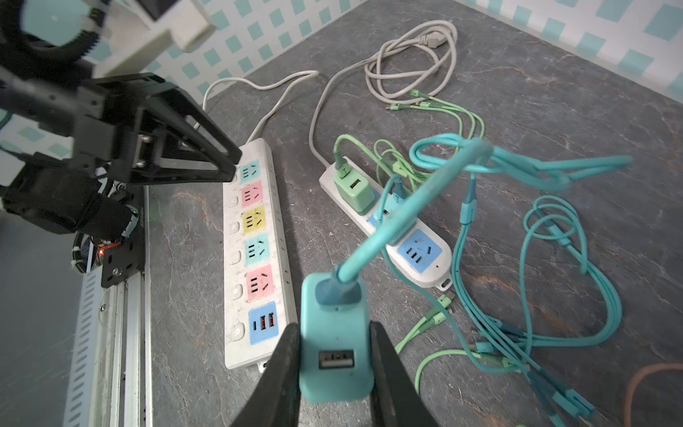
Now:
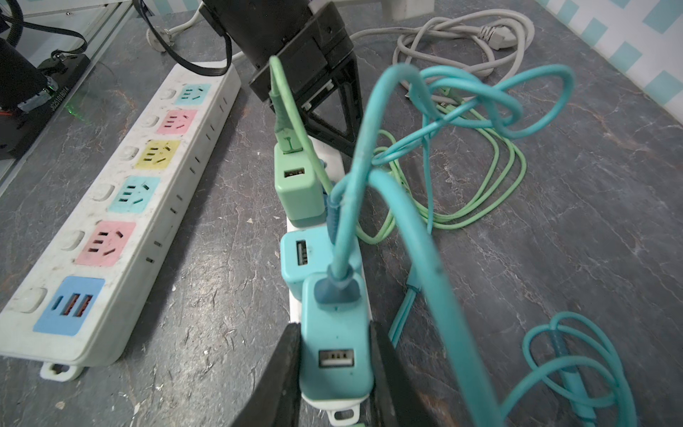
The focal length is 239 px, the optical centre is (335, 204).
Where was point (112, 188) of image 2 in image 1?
[239, 252]
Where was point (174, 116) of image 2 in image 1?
[248, 191]
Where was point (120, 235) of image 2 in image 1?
[264, 275]
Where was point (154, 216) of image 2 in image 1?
[278, 255]
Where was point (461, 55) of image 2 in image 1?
[413, 61]
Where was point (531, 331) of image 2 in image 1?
[525, 217]
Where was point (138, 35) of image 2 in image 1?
hidden
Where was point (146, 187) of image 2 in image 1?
[261, 241]
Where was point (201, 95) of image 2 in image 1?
[256, 169]
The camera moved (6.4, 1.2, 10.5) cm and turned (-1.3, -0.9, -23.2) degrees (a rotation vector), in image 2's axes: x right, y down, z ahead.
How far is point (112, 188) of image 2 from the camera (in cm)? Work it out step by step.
Match in image 1: (239, 252)
Lens distortion: small
With the camera's turn undone = (239, 252) rotated by (1.3, 0.9, 23.2) degrees = (234, 206)
Disparity in x = 234 − 112 = 122 px
Pixels from centre = 234 − 335 = -101 px
Depth = (focal length × move right − pixels from centre × move ahead) ÷ disparity = (239 × 6.4 − (-101) × 10.5) ÷ 122 = (1529.6 − (-1060.5)) ÷ 122 = 2590.1 ÷ 122 = 21.2 cm
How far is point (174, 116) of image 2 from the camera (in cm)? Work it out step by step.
Match in image 1: (248, 191)
Lens distortion: small
With the camera's turn undone = (248, 191) rotated by (1.3, 0.9, 23.2) degrees = (265, 153)
Disparity in x = 265 − 174 = 91 px
Pixels from centre = 265 − 335 = -70 px
Depth = (focal length × move right − pixels from centre × move ahead) ÷ disparity = (239 × 6.4 − (-70) × 10.5) ÷ 91 = (1529.6 − (-735)) ÷ 91 = 2264.6 ÷ 91 = 24.9 cm
